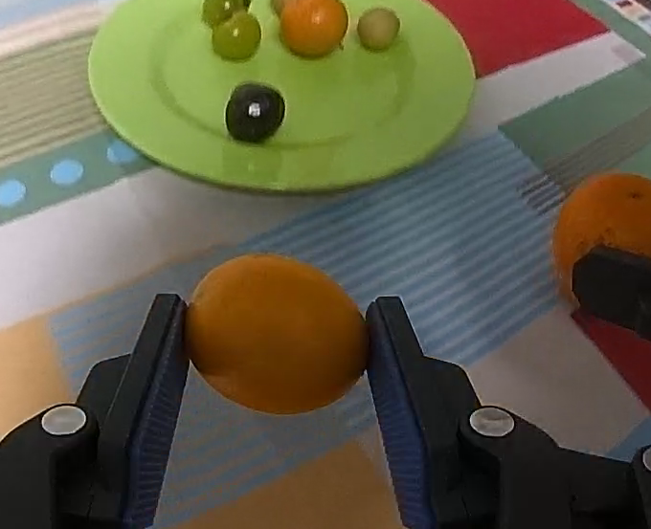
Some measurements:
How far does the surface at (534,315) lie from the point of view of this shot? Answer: about 24.9 centimeters
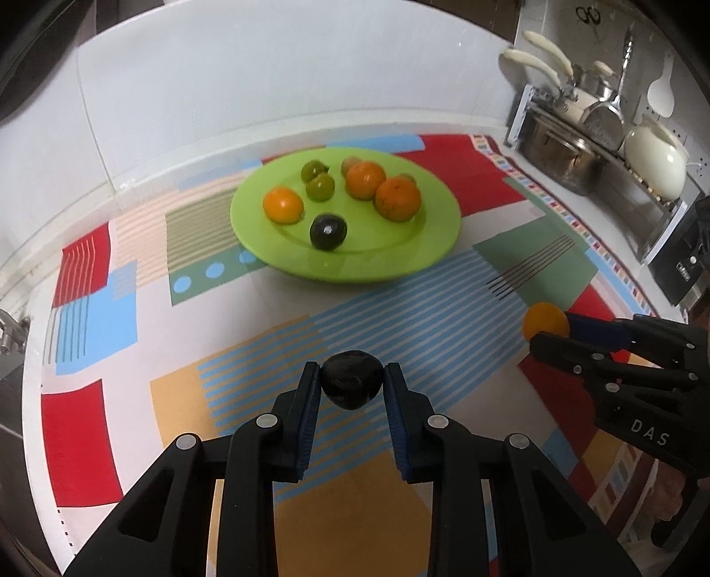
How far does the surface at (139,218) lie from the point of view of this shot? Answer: about 22.9 centimeters
